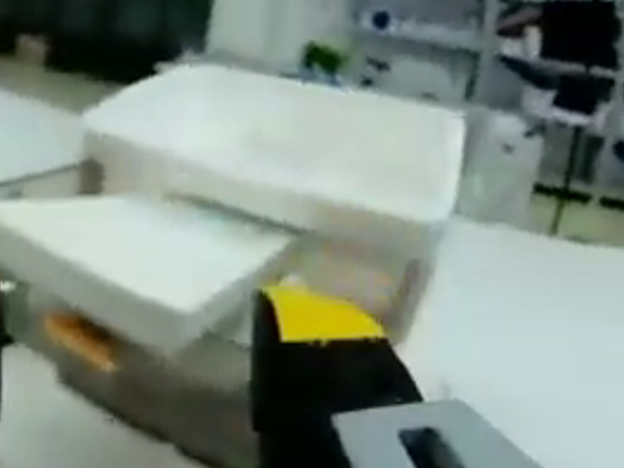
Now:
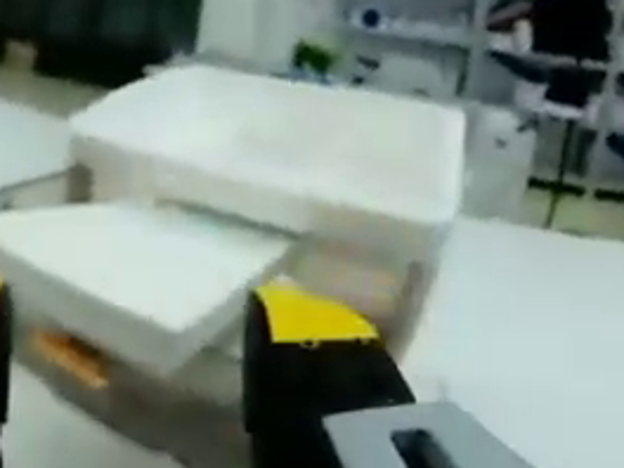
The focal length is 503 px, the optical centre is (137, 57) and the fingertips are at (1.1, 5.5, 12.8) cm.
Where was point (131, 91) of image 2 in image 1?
[142, 87]
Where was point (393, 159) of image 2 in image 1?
[396, 161]
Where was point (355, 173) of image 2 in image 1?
[359, 174]
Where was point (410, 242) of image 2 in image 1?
[409, 240]
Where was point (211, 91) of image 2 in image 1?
[220, 90]
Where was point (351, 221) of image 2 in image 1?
[354, 219]
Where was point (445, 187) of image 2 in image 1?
[444, 189]
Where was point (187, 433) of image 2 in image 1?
[191, 423]
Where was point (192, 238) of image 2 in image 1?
[200, 232]
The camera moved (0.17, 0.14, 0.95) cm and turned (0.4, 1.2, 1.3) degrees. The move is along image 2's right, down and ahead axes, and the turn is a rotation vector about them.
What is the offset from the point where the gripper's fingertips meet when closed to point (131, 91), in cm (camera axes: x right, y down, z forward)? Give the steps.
In image 1: (142, 87)
Lens distortion: small
With the camera's turn undone = (142, 87) rotated by (-0.4, -1.2, -1.3) degrees = (132, 91)
Parallax in x = 132 - 131 = 1 px, too small to triangulate
Depth by eye ≈ 35.6 cm
Right of the camera = (x - centre x) * depth / focal length = (131 - 137) * 35.6 / 503 = -0.4 cm
Down from the camera = (y - centre y) * depth / focal length = (91 - 57) * 35.6 / 503 = 2.4 cm
From the fingertips = (right, down, depth) - fingertips = (-0.4, 2.4, 35.6) - (1.1, 5.5, 12.8) = (-1.5, -3.1, 22.8) cm
If I closed now, would that point be between the fingertips? no
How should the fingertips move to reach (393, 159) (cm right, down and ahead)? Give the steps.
In image 1: (396, 161)
Lens distortion: too large to triangulate
Depth by eye ≈ 23.4 cm
Right of the camera ≈ 13.4 cm
Down from the camera ≈ 5.3 cm
From the fingertips = (right, down, depth) - fingertips = (13.4, 5.3, 23.4) - (1.1, 5.5, 12.8) = (12.3, -0.2, 10.6) cm
If I closed now, would that point be between the fingertips? no
